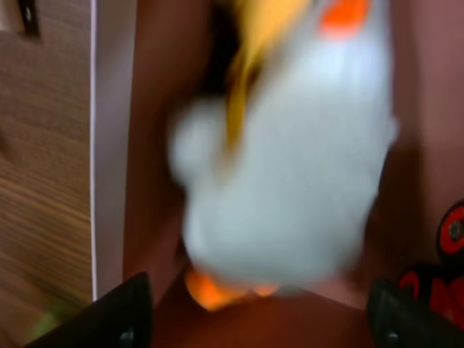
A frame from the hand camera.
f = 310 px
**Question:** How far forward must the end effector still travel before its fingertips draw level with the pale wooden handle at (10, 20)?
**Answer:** 3.9 in.

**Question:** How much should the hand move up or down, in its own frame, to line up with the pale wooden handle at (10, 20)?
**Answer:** Up 3.0 in.

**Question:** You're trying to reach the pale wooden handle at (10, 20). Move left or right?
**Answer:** Left.

